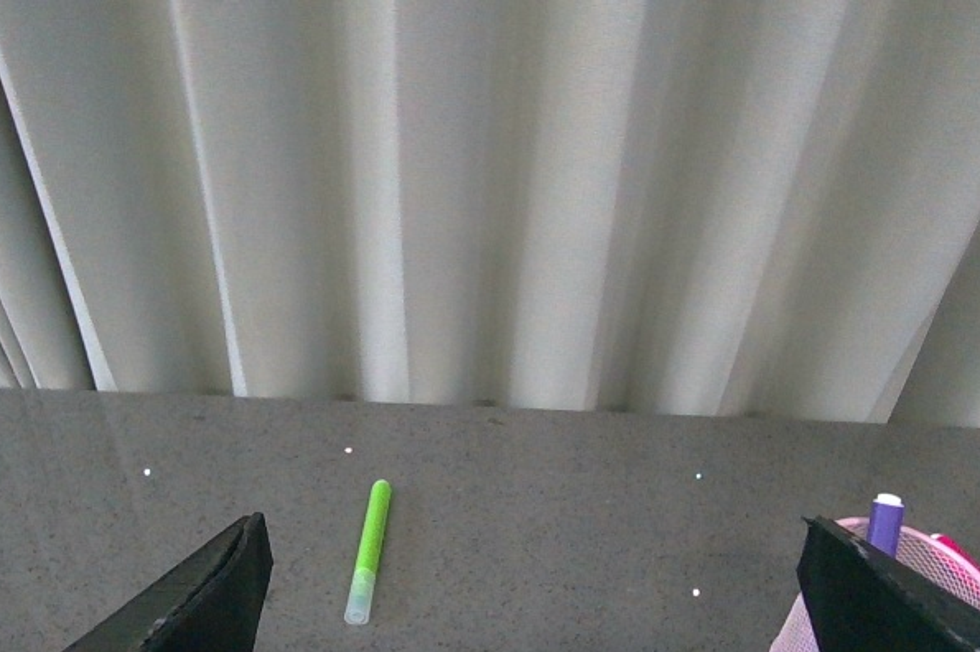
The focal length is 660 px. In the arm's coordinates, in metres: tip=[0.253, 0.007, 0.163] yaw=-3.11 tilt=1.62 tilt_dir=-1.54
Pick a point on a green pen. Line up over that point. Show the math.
Green pen: at (358, 610)
Where the gripper would land: below the picture
Gap right in the picture ≈ -0.073 m
Gap up in the picture ≈ 0.237 m
Picture right, in the arm's axes = (cos(yaw), sin(yaw)) = (cos(-3.11), sin(-3.11)) = (-1.000, -0.032)
Picture up, in the arm's axes = (-sin(yaw), cos(yaw)) = (0.032, -1.000)
Move = gap right * picture right + gap up * picture up = -0.073 * (-1.000, -0.032) + 0.237 * (0.032, -1.000) = (0.081, -0.235) m
New position = tip + move = (0.253, 0.007) + (0.081, -0.235) = (0.334, -0.228) m
Length of the move = sqrt(0.081^2 + (-0.235)^2) = 0.249 m
Lined up before the move (within 0.02 m)? 0.249 >= 0.02, so no
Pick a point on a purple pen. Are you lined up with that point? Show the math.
Purple pen: at (885, 522)
Where the gripper would land: below the picture
Gap right in the picture ≈ 0.233 m
Gap up in the picture ≈ 0.217 m
Picture right, in the arm's axes = (cos(yaw), sin(yaw)) = (cos(-3.11), sin(-3.11)) = (-1.000, -0.032)
Picture up, in the arm's axes = (-sin(yaw), cos(yaw)) = (0.032, -1.000)
Move = gap right * picture right + gap up * picture up = 0.233 * (-1.000, -0.032) + 0.217 * (0.032, -1.000) = (-0.226, -0.224) m
New position = tip + move = (0.253, 0.007) + (-0.226, -0.224) = (0.027, -0.217) m
Length of the move = sqrt((-0.226)^2 + (-0.224)^2) = 0.318 m
Lined up (within 0.02 m)? 0.318 >= 0.02, so no
